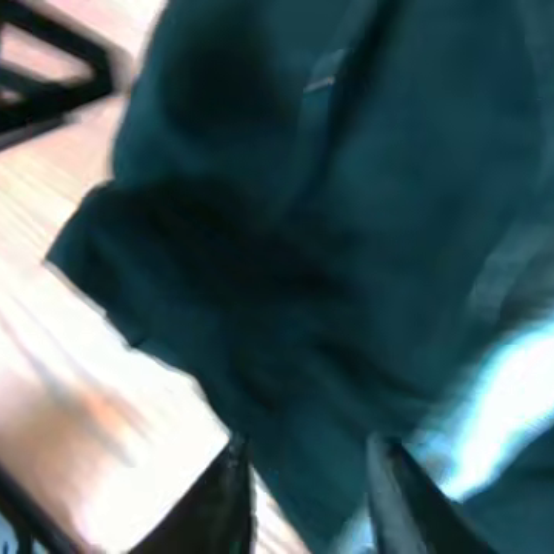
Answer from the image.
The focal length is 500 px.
To get the tool pointing straight at the black garment near (x=316, y=197), which way do I go and by how much? Measure in millimeters. Translate 4 millimetres left and 5 millimetres up.
Tell me how much farther the gripper must advance to line up with the black garment near (x=316, y=197). Measure in millimeters. Roughly 163 millimetres.
